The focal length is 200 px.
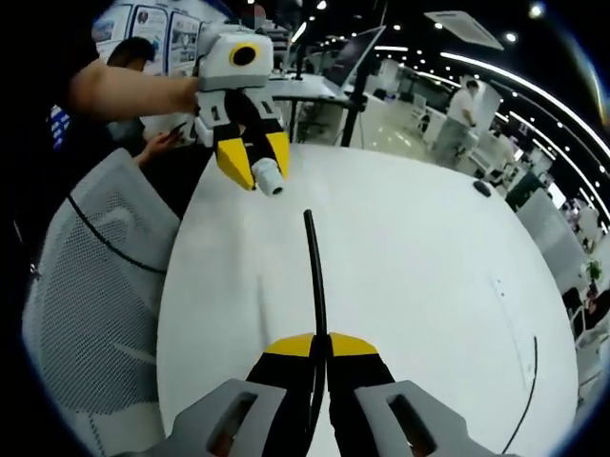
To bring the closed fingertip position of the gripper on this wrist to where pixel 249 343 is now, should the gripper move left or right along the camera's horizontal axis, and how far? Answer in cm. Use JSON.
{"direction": "left", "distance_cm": 7.1}

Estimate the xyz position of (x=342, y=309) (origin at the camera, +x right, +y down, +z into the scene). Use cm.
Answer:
(3.8, 9.0, 23.3)

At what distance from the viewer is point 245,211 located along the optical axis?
1.042 ft

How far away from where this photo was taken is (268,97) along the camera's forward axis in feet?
0.598

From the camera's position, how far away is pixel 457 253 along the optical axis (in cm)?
33.3

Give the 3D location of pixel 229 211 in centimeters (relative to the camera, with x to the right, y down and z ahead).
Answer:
(-13.5, -3.9, 31.1)

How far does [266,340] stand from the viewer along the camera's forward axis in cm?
19.5

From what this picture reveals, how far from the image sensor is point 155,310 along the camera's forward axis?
20.2cm

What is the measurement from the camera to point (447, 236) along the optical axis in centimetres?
36.1

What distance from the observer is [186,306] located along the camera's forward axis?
20.0cm

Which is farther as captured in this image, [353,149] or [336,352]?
[353,149]

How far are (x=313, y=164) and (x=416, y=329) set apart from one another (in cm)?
39.7

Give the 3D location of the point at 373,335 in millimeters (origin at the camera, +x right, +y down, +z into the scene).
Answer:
(74, 120, 214)

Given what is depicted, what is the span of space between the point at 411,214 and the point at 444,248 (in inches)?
3.93

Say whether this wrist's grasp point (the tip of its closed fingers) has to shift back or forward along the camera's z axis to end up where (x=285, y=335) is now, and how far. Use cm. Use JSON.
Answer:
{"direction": "forward", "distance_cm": 7.6}

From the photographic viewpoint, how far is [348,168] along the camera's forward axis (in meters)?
0.468

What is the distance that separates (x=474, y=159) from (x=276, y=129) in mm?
3542

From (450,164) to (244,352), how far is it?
3.979m

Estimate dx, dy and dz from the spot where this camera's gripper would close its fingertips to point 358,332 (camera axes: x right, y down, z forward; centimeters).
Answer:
(5.2, 5.3, 8.9)

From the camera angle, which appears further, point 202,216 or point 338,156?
point 338,156

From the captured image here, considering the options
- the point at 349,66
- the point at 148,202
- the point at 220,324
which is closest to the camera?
the point at 220,324

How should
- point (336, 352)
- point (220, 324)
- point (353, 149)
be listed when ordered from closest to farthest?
1. point (336, 352)
2. point (220, 324)
3. point (353, 149)

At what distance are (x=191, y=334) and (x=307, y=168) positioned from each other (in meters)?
0.391

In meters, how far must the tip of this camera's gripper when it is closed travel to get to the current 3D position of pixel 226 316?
0.132

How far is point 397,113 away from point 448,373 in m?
5.184

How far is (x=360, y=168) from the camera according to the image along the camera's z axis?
0.478 m

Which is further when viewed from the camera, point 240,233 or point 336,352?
point 240,233
